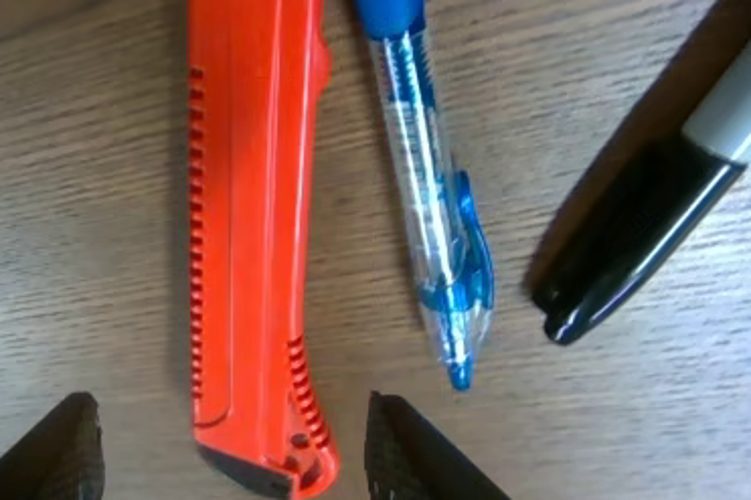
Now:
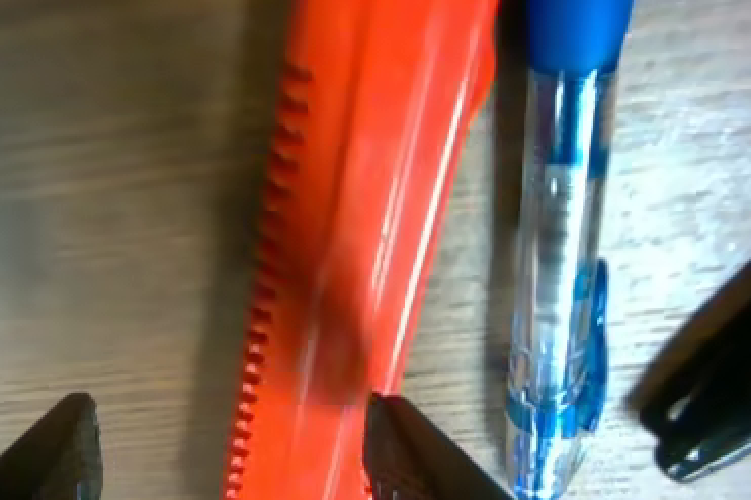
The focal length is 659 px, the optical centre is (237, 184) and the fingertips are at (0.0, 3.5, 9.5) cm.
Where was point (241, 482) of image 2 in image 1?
[201, 378]
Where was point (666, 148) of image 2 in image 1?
[503, 83]
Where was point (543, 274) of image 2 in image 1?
[416, 185]
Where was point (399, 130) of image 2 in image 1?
[265, 108]
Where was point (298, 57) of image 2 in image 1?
[193, 62]
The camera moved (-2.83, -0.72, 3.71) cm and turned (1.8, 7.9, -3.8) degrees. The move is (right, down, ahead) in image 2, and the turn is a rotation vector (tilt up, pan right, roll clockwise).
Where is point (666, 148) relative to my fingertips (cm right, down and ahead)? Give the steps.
Match in image 1: (503, 83)
Lens distortion: small
With the camera's turn undone = (503, 83) rotated by (-1.8, -7.9, 3.8) degrees = (407, 122)
Shift in x = 407 - 666 = -259 px
Pixels from centre = 407 - 237 = 170 px
Depth = (focal length * move right - pixels from centre * move ahead) / shift = (659 * (-2.83) - 170 * 3.71) / (-259) = (-1864.97 - 630.7) / (-259) = -2495.67 / (-259) = 9.6 cm
Right of the camera = (x - centre x) * depth / focal length = (666 - 237) * 9.6 / 659 = 6.2 cm
Down from the camera = (y - centre y) * depth / focal length = (148 - 184) * 9.6 / 659 = -0.5 cm
Offset = (right, down, depth) - fingertips = (6.2, -0.5, 9.6) - (0.0, 3.5, 9.5) = (6.2, -4.0, 0.1) cm
Would the fingertips close on that exact spot? no
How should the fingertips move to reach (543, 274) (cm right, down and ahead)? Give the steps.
Match in image 1: (416, 185)
Lens distortion: small
With the camera's turn undone = (416, 185) rotated by (-1.8, -7.9, 3.8) degrees = (320, 214)
Shift in x = 320 - 543 = -223 px
Pixels from centre = 320 - 237 = 83 px
Depth = (focal length * move right - pixels from centre * move ahead) / shift = (659 * (-2.83) - 83 * 3.71) / (-223) = (-1864.97 - 307.93) / (-223) = -2172.9 / (-223) = 9.7 cm
Right of the camera = (x - centre x) * depth / focal length = (543 - 237) * 9.7 / 659 = 4.5 cm
Down from the camera = (y - centre y) * depth / focal length = (274 - 184) * 9.7 / 659 = 1.3 cm
Offset = (right, down, depth) - fingertips = (4.5, 1.3, 9.7) - (0.0, 3.5, 9.5) = (4.5, -2.2, 0.2) cm
Would the fingertips close on that exact spot? no
